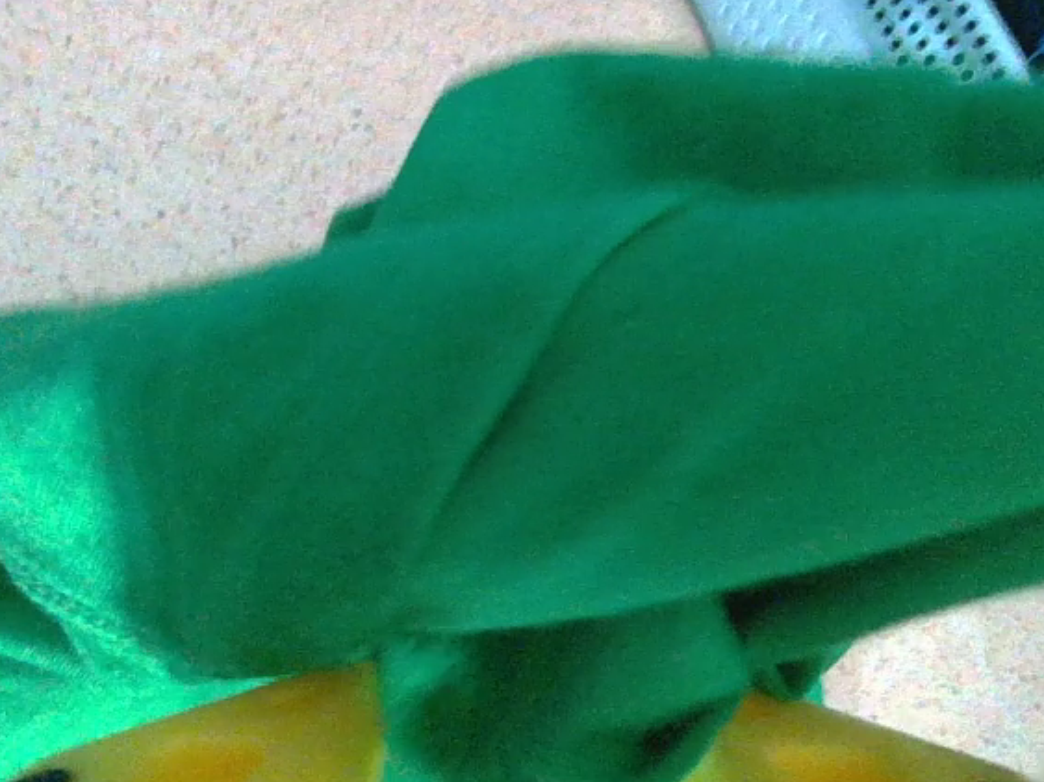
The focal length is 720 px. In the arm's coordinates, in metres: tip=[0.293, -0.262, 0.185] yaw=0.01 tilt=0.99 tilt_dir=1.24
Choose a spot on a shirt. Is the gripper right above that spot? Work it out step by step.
Shirt: at (546, 423)
Spot straight below the gripper: (519, 705)
Error right in the picture ≈ -0.016 m (measured parallel to the ground, though from here the point appears right of the landing spot)
Error up in the picture ≈ 0.021 m
Picture right, in the arm's axes = (cos(yaw), sin(yaw)) = (cos(0.01), sin(0.01)) = (1.000, 0.010)
Picture up, in the arm's axes = (-sin(yaw), cos(yaw)) = (-0.010, 1.000)
Move = error right × picture right + error up × picture up = -0.016 × (1.000, 0.010) + 0.021 × (-0.010, 1.000) = (-0.016, 0.021) m
Goal = tip + move = (0.293, -0.262) + (-0.016, 0.021) = (0.277, -0.241) m
Distance to move = √((-0.016)² + 0.021²) = 0.026 m
Lined up (within 0.02 m)? 0.026 ≥ 0.02, so no
